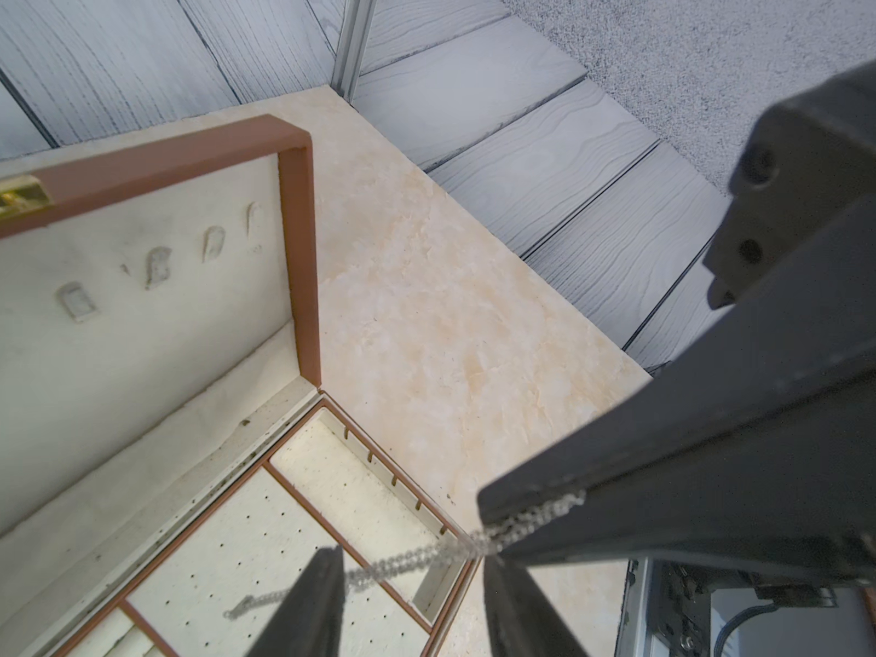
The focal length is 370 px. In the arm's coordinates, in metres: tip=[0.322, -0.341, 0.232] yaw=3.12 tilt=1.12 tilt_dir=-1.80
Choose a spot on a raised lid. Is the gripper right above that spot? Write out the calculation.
Raised lid: pixel (298, 228)
Going straight down, the gripper lands at: (283, 596)
Gap right in the image: about -0.042 m (as if seen from straight overhead; perspective puts the point's pixel right of the landing spot)
Gap up in the image: about 0.137 m
Image right, in the arm's axes = (cos(yaw), sin(yaw)) = (cos(3.12), sin(3.12)) = (-1.000, 0.022)
Image up, in the arm's axes = (-sin(yaw), cos(yaw)) = (-0.022, -1.000)
Move = gap right * image right + gap up * image up = -0.042 * (-1.000, 0.022) + 0.137 * (-0.022, -1.000) = (0.039, -0.138) m
Goal = tip + move = (0.322, -0.341) + (0.039, -0.138) = (0.361, -0.479) m
Length of the move = sqrt(0.039^2 + (-0.138)^2) = 0.143 m
Lined up (within 0.02 m)? 0.143 >= 0.02, so no
